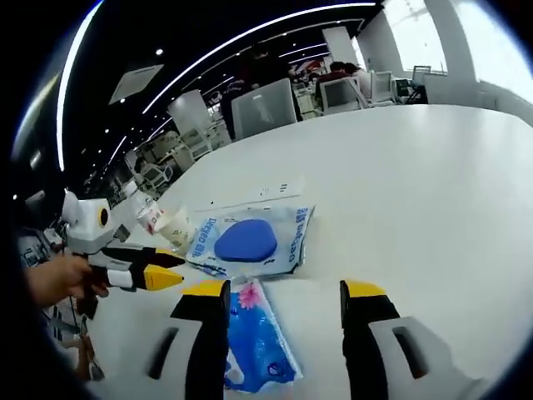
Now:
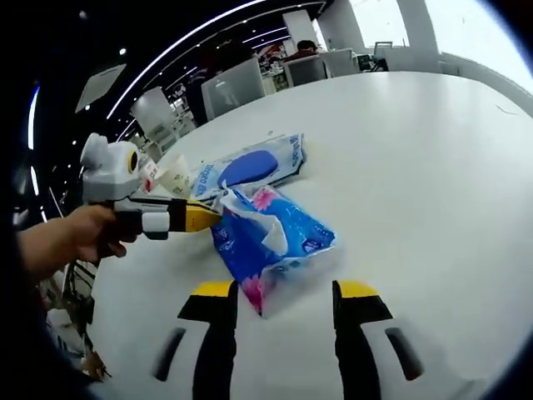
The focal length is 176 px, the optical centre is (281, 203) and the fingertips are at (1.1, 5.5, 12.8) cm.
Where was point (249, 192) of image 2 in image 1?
[237, 279]
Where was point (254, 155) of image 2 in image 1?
[255, 225]
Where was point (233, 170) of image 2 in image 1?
[230, 239]
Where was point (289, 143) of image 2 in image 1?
[294, 222]
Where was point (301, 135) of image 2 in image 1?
[311, 211]
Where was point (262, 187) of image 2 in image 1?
[251, 280]
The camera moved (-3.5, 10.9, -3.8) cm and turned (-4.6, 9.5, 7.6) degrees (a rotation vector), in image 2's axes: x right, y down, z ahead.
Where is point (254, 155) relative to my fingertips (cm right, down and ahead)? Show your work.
Match in image 1: (255, 225)
Lens distortion: small
Corrected for the turn = (255, 225) rotated by (4.6, -9.5, -7.6) degrees = (227, 217)
Parallax in y = 217 - 155 = 62 px
Pixels from centre = 217 - 203 = 14 px
Depth = (focal length · move down - pixels from centre · move ahead) / parallax = (176 · 10.9 - 14 · (-3.8)) / 62 = (1918.4 - (-53.2)) / 62 = 1971.6 / 62 = 31.8 cm
Right of the camera ≈ -5.1 cm
Down from the camera ≈ -9.0 cm
Offset = (right, down, depth) - fingertips = (-5.1, -9.0, 31.8) - (1.1, 5.5, 12.8) = (-6.2, -14.5, 19.0) cm
Is that point where the fingertips would close? no
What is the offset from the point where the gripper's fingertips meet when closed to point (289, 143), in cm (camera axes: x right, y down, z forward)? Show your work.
Match in image 1: (294, 222)
Lens distortion: small
Corrected for the turn = (294, 222) rotated by (4.6, -9.5, -7.6) degrees = (266, 208)
Parallax in y = 208 - 143 = 65 px
Pixels from centre = 208 - 203 = 5 px
Depth = (focal length · move down - pixels from centre · move ahead) / parallax = (176 · 10.9 - 5 · (-3.8)) / 65 = (1918.4 - (-19)) / 65 = 1937.4 / 65 = 29.8 cm
Right of the camera ≈ 1.4 cm
Down from the camera ≈ -10.5 cm
Offset = (right, down, depth) - fingertips = (1.4, -10.5, 29.8) - (1.1, 5.5, 12.8) = (0.3, -16.0, 17.0) cm
Is that point where the fingertips would close? no
